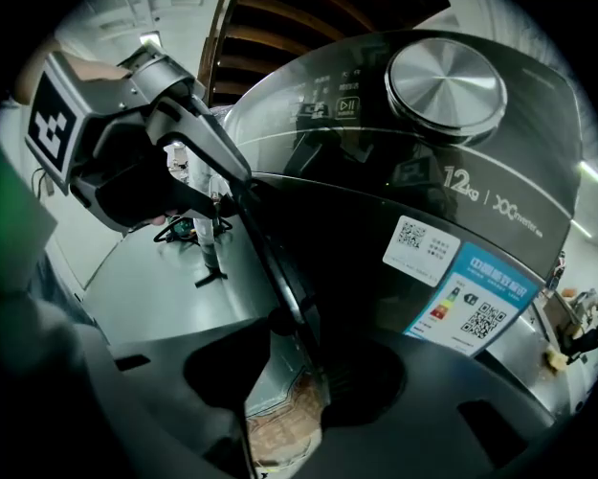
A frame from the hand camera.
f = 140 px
Where in the image do you see the glossy washing machine, and how far from the camera (in inches)? It may not be in the frame, in which case answer N/A.
Answer: (393, 167), 3 inches
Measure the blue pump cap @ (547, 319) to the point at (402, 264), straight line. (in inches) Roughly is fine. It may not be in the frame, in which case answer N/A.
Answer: N/A
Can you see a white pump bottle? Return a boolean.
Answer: false
depth of the point at (186, 187)
(in inches) Roughly is fine.
Answer: 5 inches
